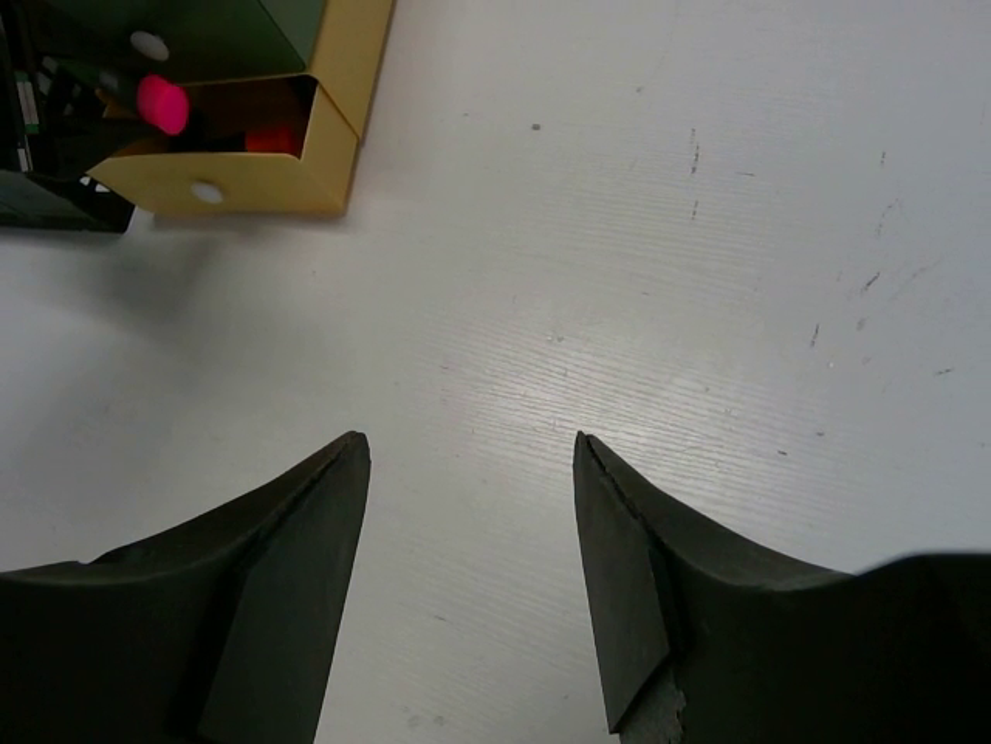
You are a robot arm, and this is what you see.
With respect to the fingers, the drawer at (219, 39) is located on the left.
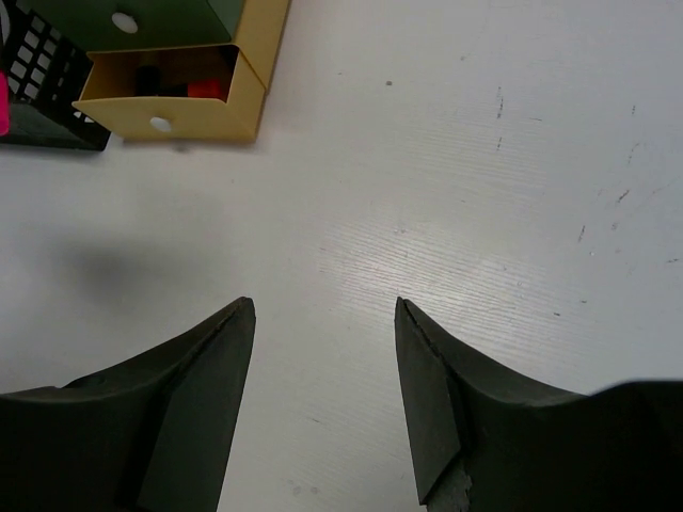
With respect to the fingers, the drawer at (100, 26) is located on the left.
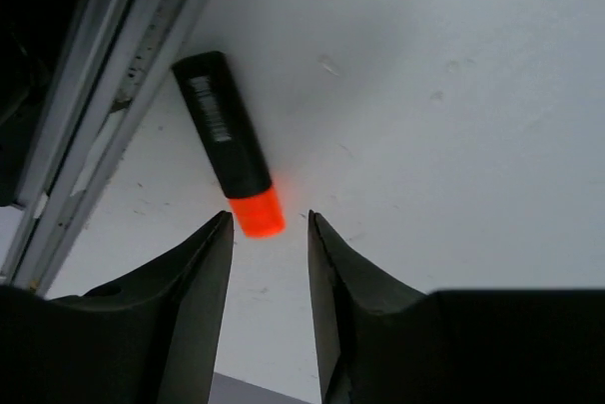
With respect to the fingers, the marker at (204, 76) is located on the left.
